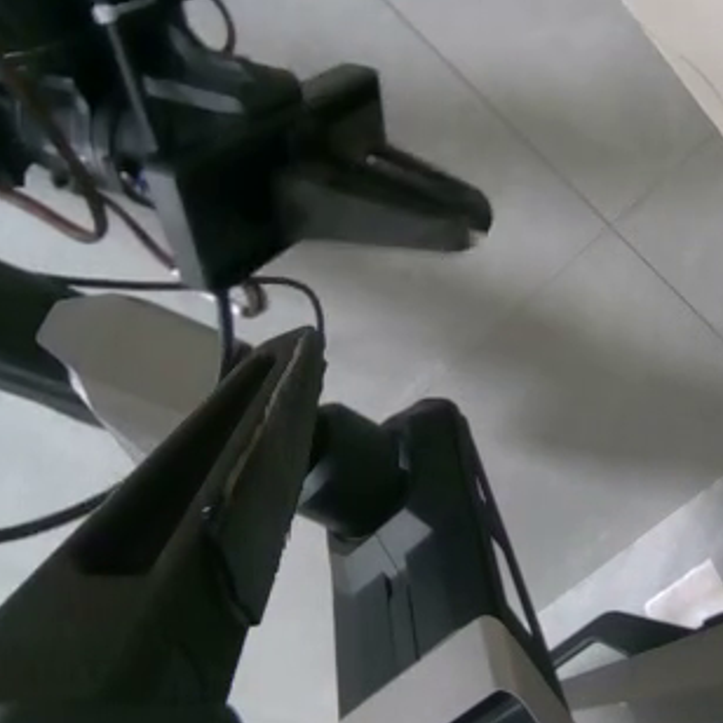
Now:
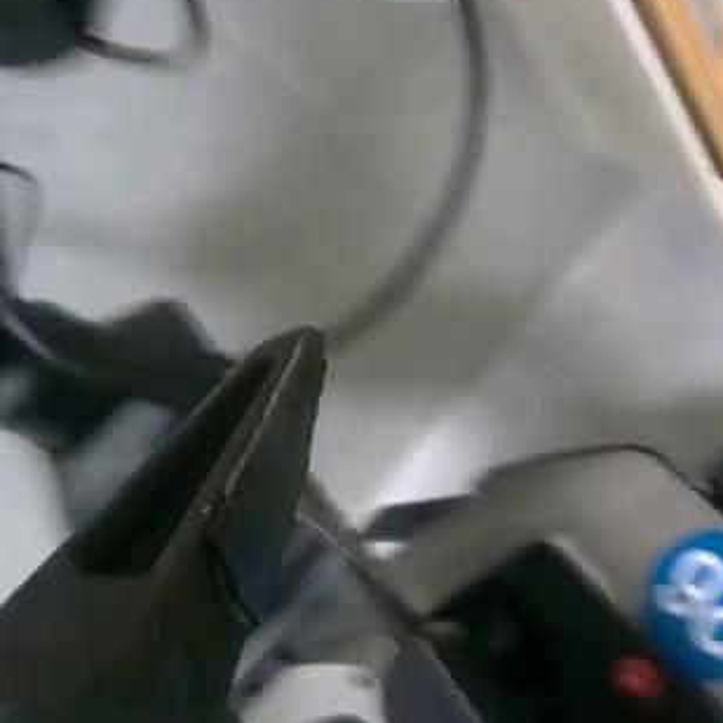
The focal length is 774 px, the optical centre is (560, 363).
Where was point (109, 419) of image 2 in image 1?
[387, 518]
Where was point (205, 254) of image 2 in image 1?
[500, 331]
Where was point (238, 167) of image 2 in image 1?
[542, 259]
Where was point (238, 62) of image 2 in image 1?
[557, 167]
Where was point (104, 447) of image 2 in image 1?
[376, 542]
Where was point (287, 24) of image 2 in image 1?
[610, 133]
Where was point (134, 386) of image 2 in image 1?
[409, 494]
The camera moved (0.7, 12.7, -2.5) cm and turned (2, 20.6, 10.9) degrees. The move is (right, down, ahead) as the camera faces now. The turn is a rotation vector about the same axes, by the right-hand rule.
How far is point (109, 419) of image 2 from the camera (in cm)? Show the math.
Same point in image 1: (387, 518)
Lens distortion: small
Corrected for the turn = (387, 518) rotated by (-2, -20.6, -10.9) degrees = (96, 638)
Shift in y = 638 - 419 = 219 px
Pixels from centre = 638 - 363 = 275 px
Depth = (focal length · move down - pixels from centre · move ahead) / shift = (774 · 12.7 - 275 · (-2.5)) / 219 = (9829.8 - (-687.5)) / 219 = 10517.3 / 219 = 48.0 cm
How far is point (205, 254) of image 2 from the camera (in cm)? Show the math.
Same point in image 1: (500, 331)
Lens distortion: small
Corrected for the turn = (500, 331) rotated by (-2, -20.6, -10.9) degrees = (197, 398)
Shift in y = 398 - 254 = 144 px
Pixels from centre = 398 - 363 = 35 px
Depth = (focal length · move down - pixels from centre · move ahead) / shift = (774 · 12.7 - 35 · (-2.5)) / 144 = (9829.8 - (-87.5)) / 144 = 9917.3 / 144 = 68.9 cm
